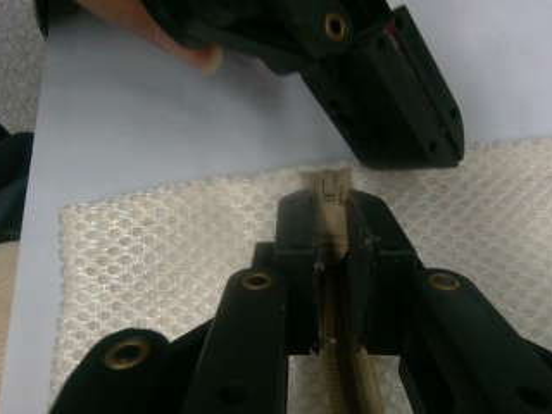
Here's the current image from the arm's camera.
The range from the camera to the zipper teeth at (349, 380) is 8.5 cm.
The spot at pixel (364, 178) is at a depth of 11.2 cm.
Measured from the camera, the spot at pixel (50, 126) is 14.0 cm away.
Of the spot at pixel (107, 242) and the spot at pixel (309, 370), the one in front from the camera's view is the spot at pixel (309, 370).
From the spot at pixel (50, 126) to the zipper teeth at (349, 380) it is 13.3 cm.
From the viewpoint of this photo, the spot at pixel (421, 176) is 11.9 cm away.
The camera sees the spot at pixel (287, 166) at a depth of 12.7 cm.
